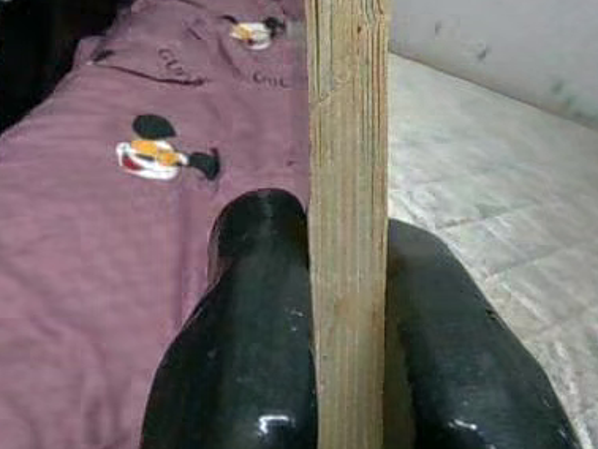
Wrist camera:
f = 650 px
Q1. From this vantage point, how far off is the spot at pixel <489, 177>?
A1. 106.0 cm

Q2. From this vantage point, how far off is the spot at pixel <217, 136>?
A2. 83.4 cm

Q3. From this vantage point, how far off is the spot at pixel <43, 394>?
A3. 45.0 cm

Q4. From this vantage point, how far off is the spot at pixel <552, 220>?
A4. 101.4 cm

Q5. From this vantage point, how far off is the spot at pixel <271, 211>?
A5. 8.4 cm

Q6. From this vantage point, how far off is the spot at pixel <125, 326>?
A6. 53.5 cm

